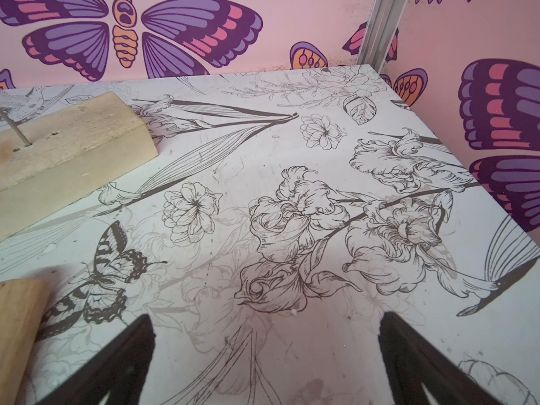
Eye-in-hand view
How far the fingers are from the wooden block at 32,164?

0.233m

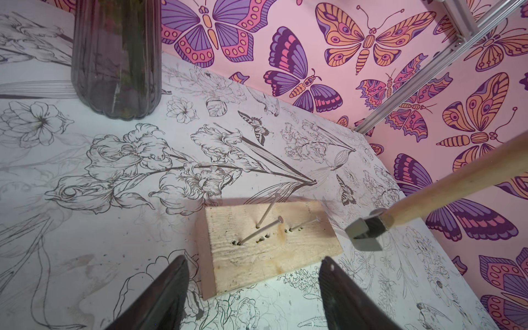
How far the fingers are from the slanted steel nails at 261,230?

0.128m

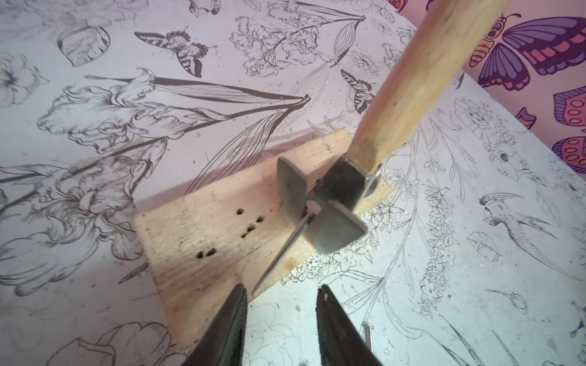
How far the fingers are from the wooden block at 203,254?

0.063m

